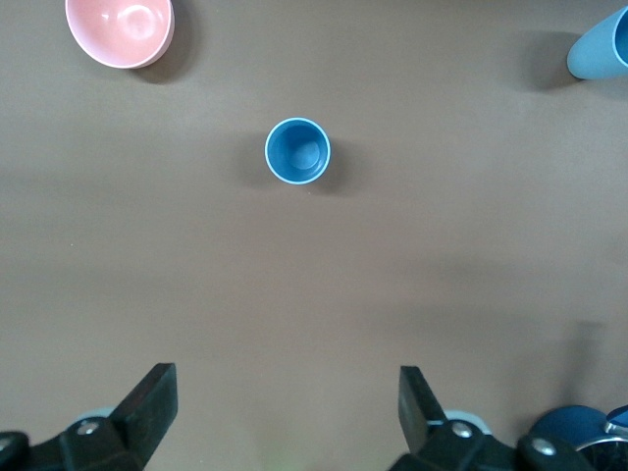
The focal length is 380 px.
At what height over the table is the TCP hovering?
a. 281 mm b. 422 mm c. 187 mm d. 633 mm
b
